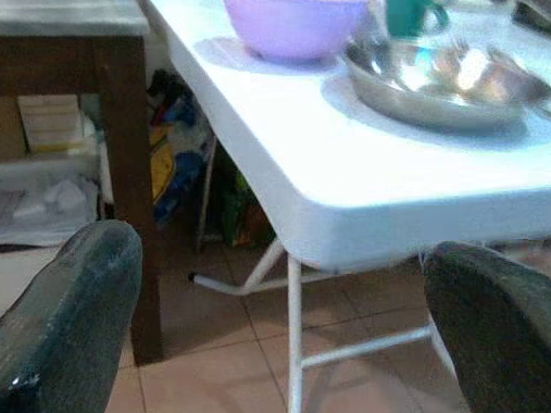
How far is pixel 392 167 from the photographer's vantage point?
27.1 cm

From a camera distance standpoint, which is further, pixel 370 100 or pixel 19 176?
pixel 19 176

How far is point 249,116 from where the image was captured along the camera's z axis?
12.53 inches

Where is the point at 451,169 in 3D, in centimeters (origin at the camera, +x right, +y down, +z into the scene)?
(10.7, -2.3, 27.7)

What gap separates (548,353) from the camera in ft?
0.211

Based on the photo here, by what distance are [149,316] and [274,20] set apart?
64.8 centimetres

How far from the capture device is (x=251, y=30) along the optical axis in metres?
0.412

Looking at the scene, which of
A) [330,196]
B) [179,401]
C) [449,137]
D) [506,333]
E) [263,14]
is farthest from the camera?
[179,401]

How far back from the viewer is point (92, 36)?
1.696ft

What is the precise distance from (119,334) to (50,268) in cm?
2.0

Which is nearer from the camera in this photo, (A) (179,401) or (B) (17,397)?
(B) (17,397)

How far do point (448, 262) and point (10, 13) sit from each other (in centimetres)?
57.2

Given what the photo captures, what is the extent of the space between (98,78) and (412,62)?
374mm

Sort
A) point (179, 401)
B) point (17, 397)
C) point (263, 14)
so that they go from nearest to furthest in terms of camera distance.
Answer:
point (17, 397), point (263, 14), point (179, 401)

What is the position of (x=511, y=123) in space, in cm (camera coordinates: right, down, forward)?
(18.2, -6.4, 35.3)

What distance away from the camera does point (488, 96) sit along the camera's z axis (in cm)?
37.5

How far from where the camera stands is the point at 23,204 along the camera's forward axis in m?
0.909

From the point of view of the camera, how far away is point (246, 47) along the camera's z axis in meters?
0.465

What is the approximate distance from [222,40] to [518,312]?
462mm

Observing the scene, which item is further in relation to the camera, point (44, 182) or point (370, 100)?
point (44, 182)

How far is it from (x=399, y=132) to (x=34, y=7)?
47.3 cm

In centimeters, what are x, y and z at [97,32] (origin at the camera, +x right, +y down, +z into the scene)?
(-20.9, -20.5, 51.5)

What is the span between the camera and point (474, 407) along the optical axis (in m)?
0.081
